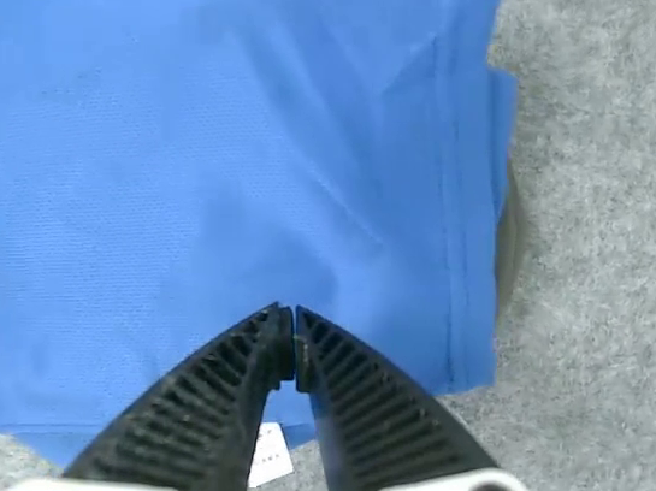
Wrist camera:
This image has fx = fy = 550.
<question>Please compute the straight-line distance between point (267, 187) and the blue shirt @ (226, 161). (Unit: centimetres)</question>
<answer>Estimated: 1.5 cm.</answer>
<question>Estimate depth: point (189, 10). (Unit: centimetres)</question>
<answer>16.0 cm from the camera.</answer>
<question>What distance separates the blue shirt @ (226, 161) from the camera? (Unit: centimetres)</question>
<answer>That's 16.9 cm.</answer>
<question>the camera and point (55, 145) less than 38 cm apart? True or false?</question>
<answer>True</answer>
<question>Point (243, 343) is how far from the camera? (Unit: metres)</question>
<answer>It's about 0.118 m away.</answer>
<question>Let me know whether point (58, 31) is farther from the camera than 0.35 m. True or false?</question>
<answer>False</answer>
